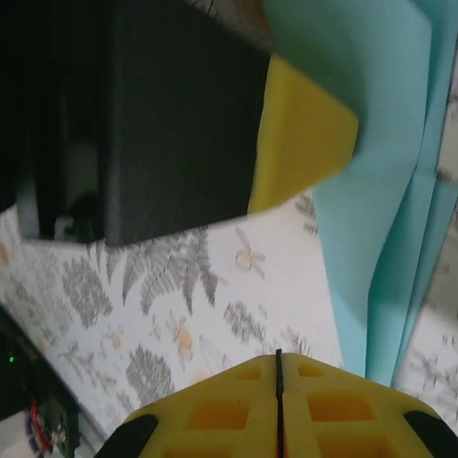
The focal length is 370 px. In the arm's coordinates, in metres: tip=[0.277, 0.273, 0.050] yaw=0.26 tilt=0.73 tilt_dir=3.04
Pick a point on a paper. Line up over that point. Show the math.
Paper: pixel (386, 172)
Where the gripper would land: (355, 316)
Error right in the image ≈ 0.008 m
Error up in the image ≈ 0.047 m
Image right, in the arm's axes = (cos(yaw), sin(yaw)) = (cos(0.26), sin(0.26)) = (0.966, 0.257)
Image up, in the arm's axes = (-sin(yaw), cos(yaw)) = (-0.257, 0.966)
Move = error right × image right + error up × image up = 0.008 × (0.966, 0.257) + 0.047 × (-0.257, 0.966) = (-0.004, 0.047) m
Target = tip + move = (0.277, 0.273) + (-0.004, 0.047) = (0.273, 0.320) m
Distance to move = √((-0.004)² + 0.047²) = 0.047 m
Lined up to begin with (within 0.02 m)? 0.047 ≥ 0.02, so no
